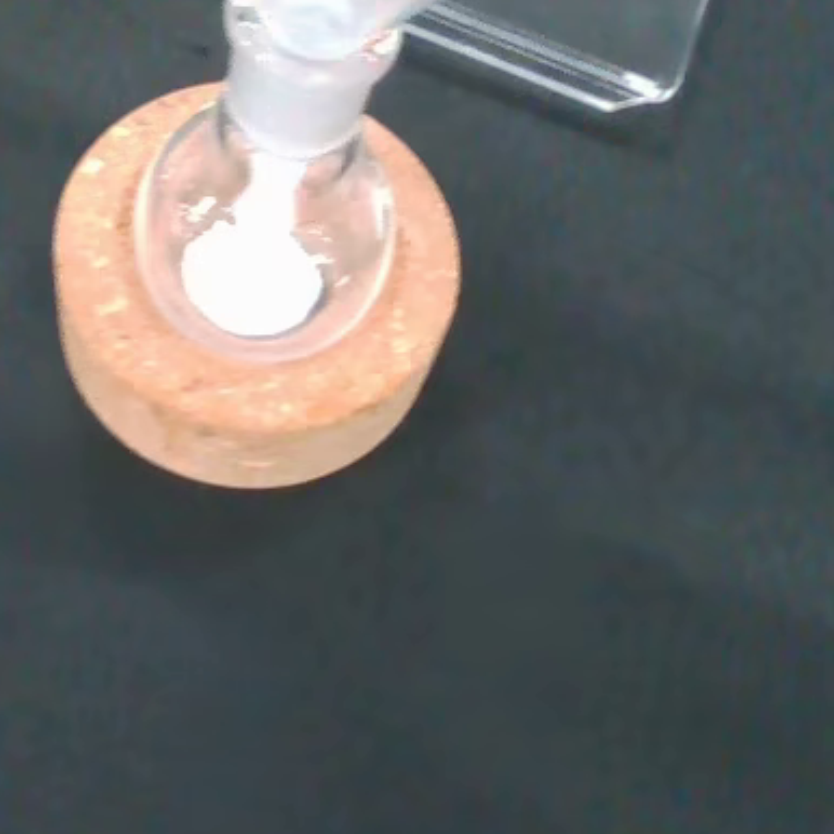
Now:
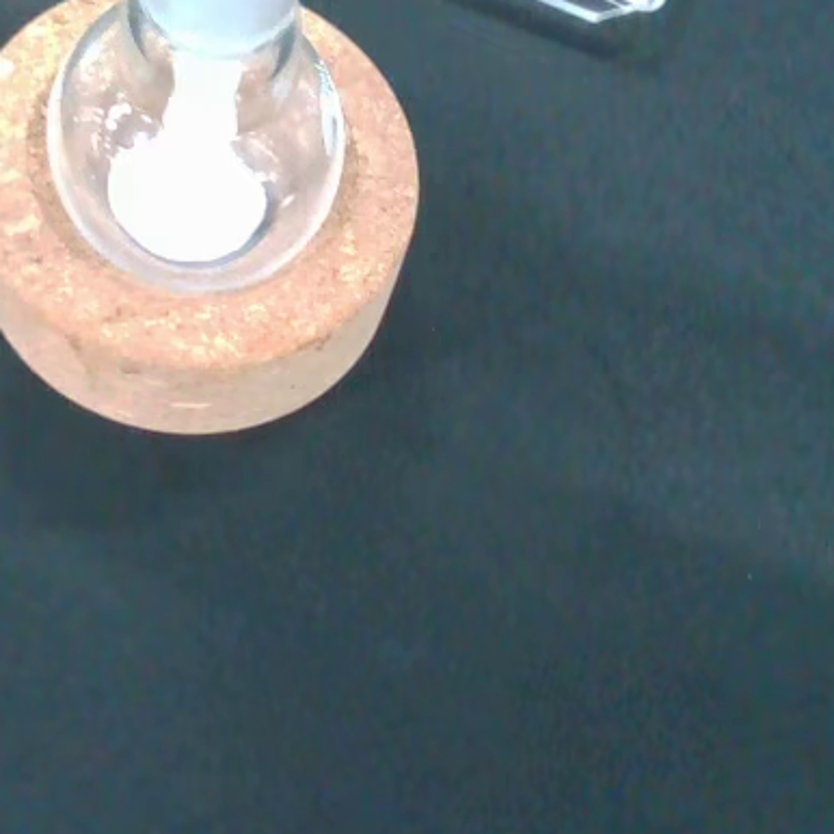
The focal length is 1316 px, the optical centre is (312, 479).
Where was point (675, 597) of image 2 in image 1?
[687, 636]
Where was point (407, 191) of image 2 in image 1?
[449, 272]
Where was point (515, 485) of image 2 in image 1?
[542, 534]
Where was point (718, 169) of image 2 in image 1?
[722, 246]
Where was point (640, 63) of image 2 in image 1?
[650, 149]
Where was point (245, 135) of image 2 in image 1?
[305, 223]
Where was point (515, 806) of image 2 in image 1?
[546, 826]
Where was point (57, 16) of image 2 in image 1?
[139, 118]
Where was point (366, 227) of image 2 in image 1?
[413, 305]
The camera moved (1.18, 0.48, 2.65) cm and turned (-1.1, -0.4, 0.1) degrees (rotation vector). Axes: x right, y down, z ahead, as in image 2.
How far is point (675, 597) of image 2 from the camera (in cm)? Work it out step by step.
In image 1: (687, 636)
Lens distortion: small
Corrected for the turn = (687, 636) rotated by (1.1, 0.4, -0.1) degrees = (696, 610)
Shift in x = 696 - 675 = 21 px
Pixels from centre = 696 - 312 = 384 px
Depth = (focal length * move right - pixels from centre * move ahead) / shift = (1316 * 1.18 - 384 * 2.65) / 21 = (1552.88 - 1017.6) / 21 = 535.28 / 21 = 25.5 cm
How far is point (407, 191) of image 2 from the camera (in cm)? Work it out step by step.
In image 1: (449, 272)
Lens distortion: small
Corrected for the turn = (449, 272) rotated by (1.1, 0.4, -0.1) degrees = (458, 246)
Shift in y = 246 - 191 = 55 px
Pixels from centre = 246 - 479 = -233 px
Depth = (focal length * move down - pixels from centre * move ahead) / shift = (1316 * 0.48 - (-233) * 2.65) / 55 = (631.68 - (-617.45)) / 55 = 1249.13 / 55 = 22.7 cm
